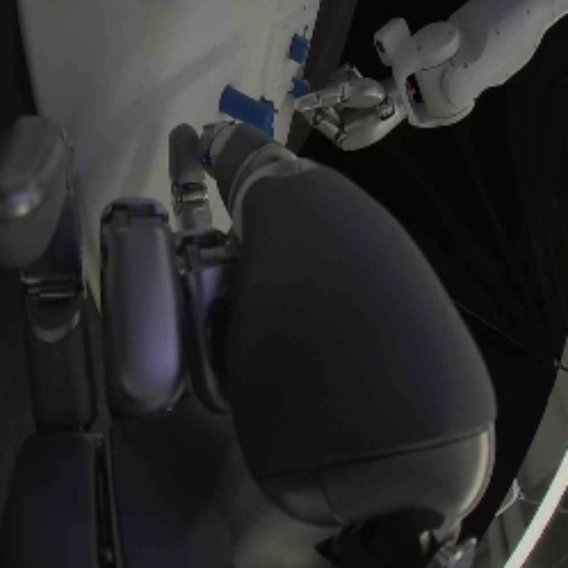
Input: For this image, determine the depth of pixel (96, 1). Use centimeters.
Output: 7.7
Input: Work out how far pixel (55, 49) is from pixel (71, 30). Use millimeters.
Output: 8
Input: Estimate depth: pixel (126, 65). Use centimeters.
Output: 10.7
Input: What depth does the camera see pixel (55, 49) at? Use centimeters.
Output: 7.1
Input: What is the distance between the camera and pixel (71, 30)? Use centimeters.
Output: 7.4
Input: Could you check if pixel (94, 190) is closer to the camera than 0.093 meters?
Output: no
